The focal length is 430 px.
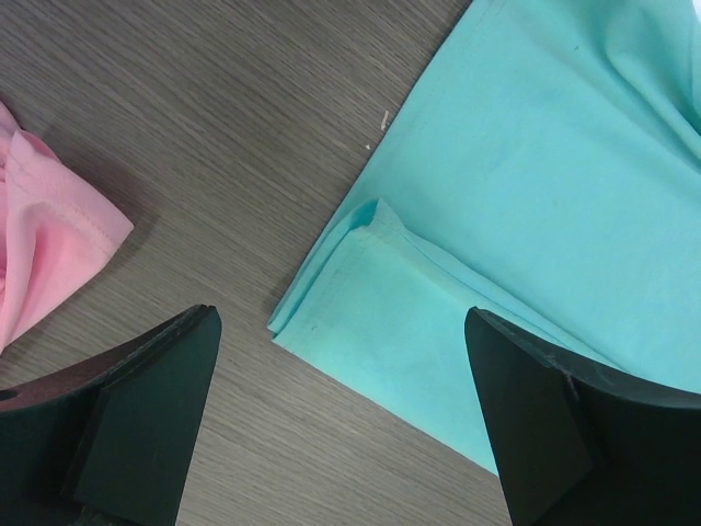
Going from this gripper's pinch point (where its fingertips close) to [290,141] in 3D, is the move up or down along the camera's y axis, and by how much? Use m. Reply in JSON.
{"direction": "up", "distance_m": 0.086}

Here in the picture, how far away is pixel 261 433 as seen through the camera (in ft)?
0.829

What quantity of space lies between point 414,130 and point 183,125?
12.6cm

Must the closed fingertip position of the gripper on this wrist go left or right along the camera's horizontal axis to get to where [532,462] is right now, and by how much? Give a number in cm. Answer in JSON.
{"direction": "right", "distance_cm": 4.5}

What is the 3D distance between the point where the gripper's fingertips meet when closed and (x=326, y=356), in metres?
0.094

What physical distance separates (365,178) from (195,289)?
11.3cm

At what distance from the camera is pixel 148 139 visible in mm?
222

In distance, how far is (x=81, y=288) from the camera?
0.226 m

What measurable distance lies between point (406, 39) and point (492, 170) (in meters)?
0.089

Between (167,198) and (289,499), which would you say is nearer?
(167,198)

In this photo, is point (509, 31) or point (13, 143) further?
point (509, 31)

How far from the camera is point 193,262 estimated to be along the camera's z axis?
234mm

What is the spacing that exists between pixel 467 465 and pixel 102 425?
0.839ft

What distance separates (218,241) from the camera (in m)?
0.235

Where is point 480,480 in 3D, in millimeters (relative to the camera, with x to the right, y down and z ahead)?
(85, 143, 283)

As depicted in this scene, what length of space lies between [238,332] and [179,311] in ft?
0.112

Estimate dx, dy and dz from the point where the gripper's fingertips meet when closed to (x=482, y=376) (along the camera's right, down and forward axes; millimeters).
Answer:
(44, 16, -17)

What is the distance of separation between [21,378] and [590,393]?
0.879 feet

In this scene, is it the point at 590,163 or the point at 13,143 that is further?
the point at 590,163

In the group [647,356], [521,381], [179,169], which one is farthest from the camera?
[647,356]

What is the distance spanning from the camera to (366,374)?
0.836ft

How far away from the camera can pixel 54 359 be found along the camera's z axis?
228 mm

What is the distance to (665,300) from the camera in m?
0.290

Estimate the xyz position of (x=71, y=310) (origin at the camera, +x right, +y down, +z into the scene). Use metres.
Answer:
(-0.149, 0.024, 0.226)

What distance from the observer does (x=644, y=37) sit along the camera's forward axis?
23.9cm

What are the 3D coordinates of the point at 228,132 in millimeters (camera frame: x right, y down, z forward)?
(-66, -71, 228)

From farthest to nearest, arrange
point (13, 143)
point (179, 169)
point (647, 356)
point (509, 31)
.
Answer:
point (647, 356), point (509, 31), point (179, 169), point (13, 143)
